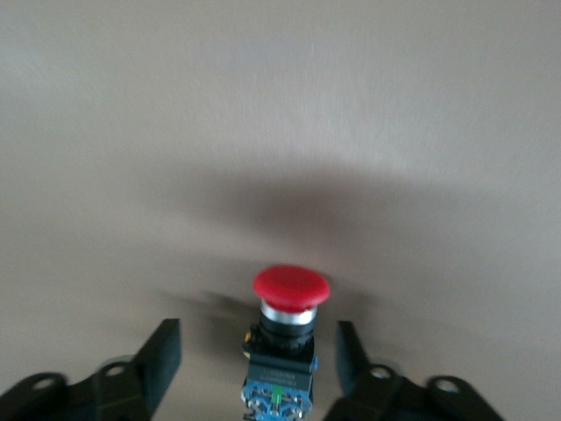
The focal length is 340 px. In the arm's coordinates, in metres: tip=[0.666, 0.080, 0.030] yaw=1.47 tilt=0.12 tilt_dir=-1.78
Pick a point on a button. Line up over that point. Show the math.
Button: at (289, 338)
Going straight down, the gripper lands at: (263, 328)
Offset right in the picture: about 0.013 m
Offset up in the picture: about -0.004 m
Picture right, in the arm's axes = (cos(yaw), sin(yaw)) = (cos(1.47), sin(1.47)) = (0.101, 0.995)
Picture up, in the arm's axes = (-sin(yaw), cos(yaw)) = (-0.995, 0.101)
Move = offset right * picture right + offset up * picture up = 0.013 * (0.101, 0.995) + (-0.004) * (-0.995, 0.101) = (0.005, 0.013) m
New position = tip + move = (0.666, 0.080) + (0.005, 0.013) = (0.671, 0.093) m
Length of the move = sqrt(0.005^2 + 0.013^2) = 0.014 m
Lined up to begin with (within 0.02 m)? 0.014 < 0.02, so yes
